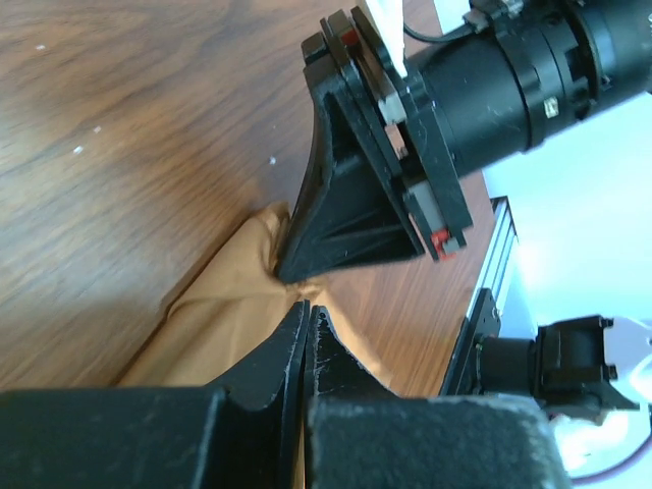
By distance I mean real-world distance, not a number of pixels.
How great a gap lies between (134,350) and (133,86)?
114 mm

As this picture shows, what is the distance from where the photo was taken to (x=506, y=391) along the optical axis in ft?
1.366

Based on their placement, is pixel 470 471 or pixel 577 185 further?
pixel 577 185

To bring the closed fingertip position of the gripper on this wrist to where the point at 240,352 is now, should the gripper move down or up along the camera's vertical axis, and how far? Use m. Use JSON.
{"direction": "down", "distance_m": 0.028}

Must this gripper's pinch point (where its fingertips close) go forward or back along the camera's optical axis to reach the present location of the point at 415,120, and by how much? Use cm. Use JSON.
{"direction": "back", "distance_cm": 1.8}

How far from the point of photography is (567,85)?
0.141 metres

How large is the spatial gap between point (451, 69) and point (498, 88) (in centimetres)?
1.8

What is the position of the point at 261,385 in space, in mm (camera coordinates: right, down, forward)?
(-14, 26, 75)

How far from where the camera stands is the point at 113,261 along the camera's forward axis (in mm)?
160

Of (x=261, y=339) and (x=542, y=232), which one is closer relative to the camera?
(x=261, y=339)

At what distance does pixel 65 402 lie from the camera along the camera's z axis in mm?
33

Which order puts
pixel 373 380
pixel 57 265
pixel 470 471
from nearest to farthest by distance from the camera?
pixel 470 471 → pixel 373 380 → pixel 57 265

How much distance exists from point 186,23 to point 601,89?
18.7cm

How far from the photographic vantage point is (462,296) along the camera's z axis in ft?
1.538

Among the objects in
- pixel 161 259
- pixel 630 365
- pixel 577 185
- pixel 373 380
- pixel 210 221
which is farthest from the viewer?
pixel 577 185

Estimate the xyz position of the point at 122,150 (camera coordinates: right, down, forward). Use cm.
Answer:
(-8.8, -4.1, 16.6)

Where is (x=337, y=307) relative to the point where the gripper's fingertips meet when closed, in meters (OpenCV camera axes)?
(0.012, 0.016, 0.123)

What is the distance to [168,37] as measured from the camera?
18.7cm

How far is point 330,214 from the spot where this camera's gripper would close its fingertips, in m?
0.055

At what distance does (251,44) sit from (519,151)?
0.531 feet

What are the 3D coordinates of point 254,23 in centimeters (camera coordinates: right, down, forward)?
(-4.7, -13.3, 23.4)

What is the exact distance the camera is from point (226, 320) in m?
0.191

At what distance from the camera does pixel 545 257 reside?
0.672m

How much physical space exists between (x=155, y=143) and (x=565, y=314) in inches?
29.90

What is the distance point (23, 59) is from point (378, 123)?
0.129 metres

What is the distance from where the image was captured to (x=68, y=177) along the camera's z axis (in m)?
0.149

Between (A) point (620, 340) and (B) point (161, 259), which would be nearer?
(B) point (161, 259)
